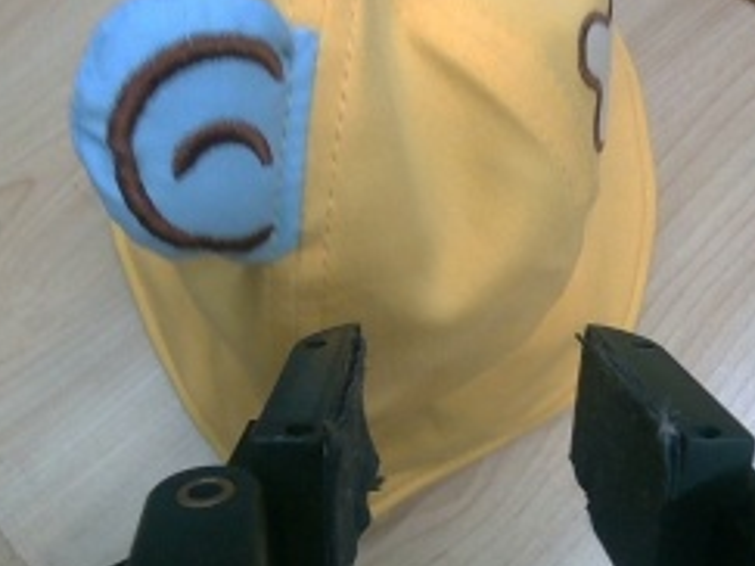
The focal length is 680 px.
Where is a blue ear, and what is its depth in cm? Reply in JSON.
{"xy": [197, 66], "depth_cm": 9.9}
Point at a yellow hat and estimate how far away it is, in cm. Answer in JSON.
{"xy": [368, 153], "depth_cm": 12.3}
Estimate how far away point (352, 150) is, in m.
0.121
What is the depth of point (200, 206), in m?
0.110
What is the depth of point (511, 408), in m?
0.202
